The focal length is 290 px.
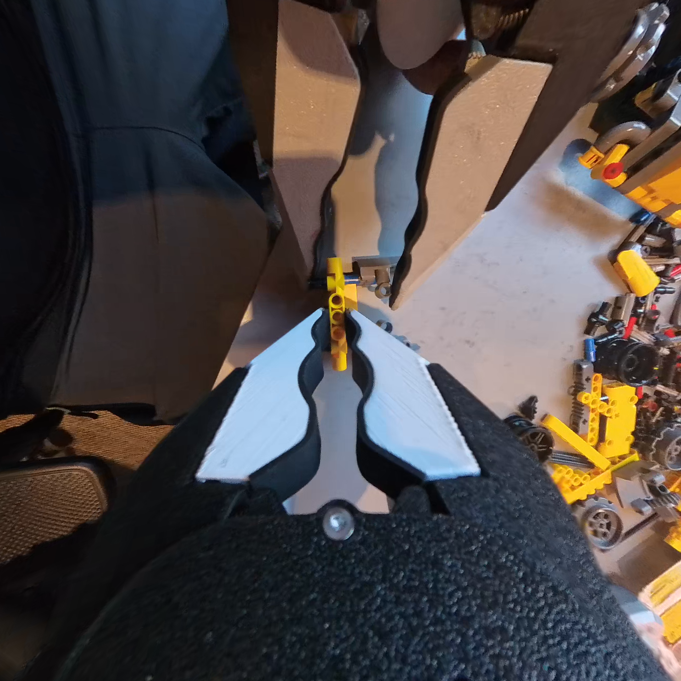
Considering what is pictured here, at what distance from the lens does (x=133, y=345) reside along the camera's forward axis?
253mm

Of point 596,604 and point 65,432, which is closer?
point 596,604

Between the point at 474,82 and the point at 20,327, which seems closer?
the point at 474,82

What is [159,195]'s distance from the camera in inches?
9.34

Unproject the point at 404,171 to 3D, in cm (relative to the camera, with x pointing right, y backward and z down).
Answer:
(3.6, -16.2, -9.6)

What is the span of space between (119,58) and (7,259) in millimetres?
175

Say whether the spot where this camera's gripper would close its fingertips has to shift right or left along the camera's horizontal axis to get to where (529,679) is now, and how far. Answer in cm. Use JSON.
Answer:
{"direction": "right", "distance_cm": 2.4}

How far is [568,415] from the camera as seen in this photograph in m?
0.211

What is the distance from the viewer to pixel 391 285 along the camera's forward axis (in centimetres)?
14.6

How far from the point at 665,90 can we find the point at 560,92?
0.119 m

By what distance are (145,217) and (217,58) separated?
16.3cm

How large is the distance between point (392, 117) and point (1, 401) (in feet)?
1.173

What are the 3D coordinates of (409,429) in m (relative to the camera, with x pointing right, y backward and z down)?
(0.018, -0.074, 0.023)

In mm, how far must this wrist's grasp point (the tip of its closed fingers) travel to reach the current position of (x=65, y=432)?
1016

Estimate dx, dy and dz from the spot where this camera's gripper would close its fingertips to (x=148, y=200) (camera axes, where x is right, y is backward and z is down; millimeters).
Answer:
(-157, -82, -101)

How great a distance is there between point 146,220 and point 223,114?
15.6 cm

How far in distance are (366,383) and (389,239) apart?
10.0 cm

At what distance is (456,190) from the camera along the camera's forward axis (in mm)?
101

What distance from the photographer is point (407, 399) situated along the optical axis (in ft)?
0.274

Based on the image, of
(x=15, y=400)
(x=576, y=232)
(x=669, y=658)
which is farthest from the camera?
(x=669, y=658)

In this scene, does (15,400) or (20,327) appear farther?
(15,400)

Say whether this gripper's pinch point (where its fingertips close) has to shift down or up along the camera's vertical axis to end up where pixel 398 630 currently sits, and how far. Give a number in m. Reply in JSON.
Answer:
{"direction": "down", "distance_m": 0.055}

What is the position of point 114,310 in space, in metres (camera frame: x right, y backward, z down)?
(-0.190, -0.239, -0.025)

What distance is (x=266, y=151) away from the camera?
9.7 cm

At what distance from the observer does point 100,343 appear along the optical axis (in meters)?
0.243

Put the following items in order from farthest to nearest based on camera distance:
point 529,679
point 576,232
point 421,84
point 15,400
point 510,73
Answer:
point 15,400 > point 576,232 > point 421,84 > point 510,73 > point 529,679

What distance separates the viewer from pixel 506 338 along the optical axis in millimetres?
192
